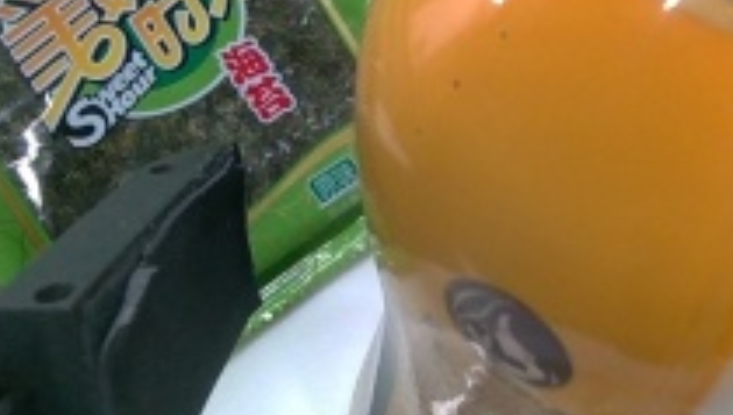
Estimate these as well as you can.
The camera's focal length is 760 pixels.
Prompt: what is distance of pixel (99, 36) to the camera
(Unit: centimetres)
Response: 17.3 centimetres.

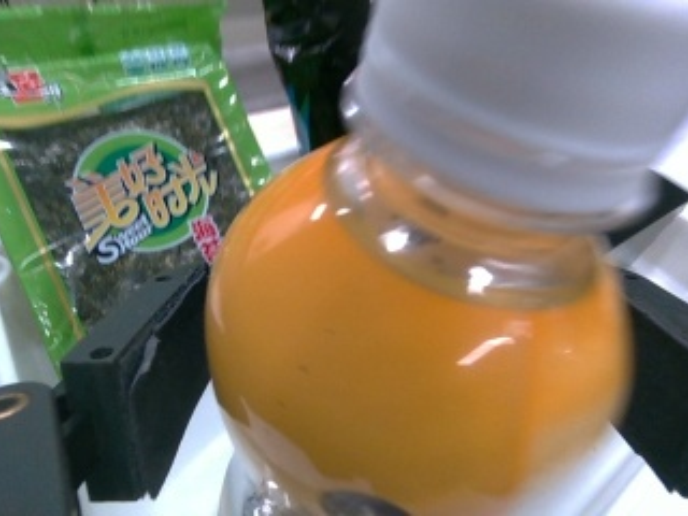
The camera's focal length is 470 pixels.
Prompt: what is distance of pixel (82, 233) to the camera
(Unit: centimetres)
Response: 17.5 centimetres.

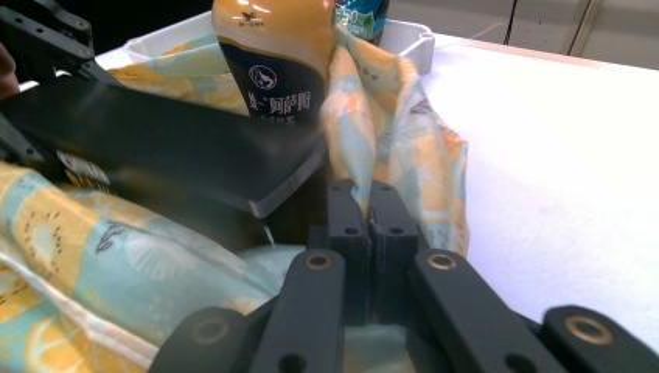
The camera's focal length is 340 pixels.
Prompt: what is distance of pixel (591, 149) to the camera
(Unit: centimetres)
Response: 24.6 centimetres.

